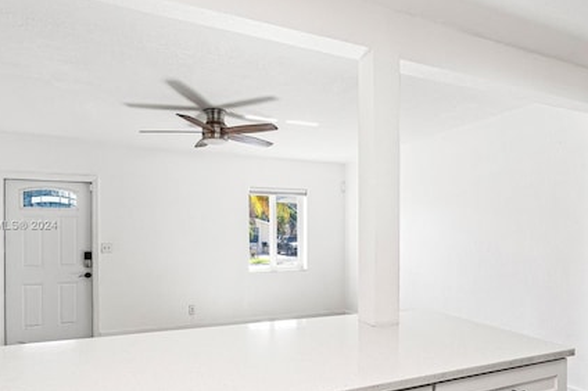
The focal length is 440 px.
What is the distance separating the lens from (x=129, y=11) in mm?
2226

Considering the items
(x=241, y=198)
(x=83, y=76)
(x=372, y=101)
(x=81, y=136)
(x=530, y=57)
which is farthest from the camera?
(x=241, y=198)

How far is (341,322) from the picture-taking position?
1.97 meters

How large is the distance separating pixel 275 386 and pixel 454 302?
143 inches

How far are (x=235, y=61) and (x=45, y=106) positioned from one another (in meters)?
2.09

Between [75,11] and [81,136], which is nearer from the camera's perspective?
[75,11]

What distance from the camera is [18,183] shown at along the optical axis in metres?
5.11

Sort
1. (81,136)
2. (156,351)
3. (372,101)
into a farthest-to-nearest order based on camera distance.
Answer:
(81,136)
(372,101)
(156,351)

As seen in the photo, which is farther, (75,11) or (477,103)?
(477,103)

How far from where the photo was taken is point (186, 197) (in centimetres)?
579

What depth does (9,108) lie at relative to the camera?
4040 millimetres

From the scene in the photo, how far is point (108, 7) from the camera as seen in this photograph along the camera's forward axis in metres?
2.19

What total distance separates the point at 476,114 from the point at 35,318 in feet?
17.1

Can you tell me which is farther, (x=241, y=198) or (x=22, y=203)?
(x=241, y=198)

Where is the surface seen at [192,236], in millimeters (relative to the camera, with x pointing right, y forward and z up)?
(-1317, 5776, -549)

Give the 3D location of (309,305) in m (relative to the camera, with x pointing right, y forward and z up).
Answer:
(0.25, 6.34, -1.64)

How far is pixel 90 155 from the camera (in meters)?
5.34

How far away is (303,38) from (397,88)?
50 centimetres

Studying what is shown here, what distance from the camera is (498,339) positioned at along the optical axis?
5.56 feet

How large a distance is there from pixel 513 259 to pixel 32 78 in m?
4.01

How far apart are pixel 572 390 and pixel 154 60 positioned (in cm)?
375

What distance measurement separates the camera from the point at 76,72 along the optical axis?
3050 mm

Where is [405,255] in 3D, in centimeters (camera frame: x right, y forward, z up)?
(137, 520, -74)
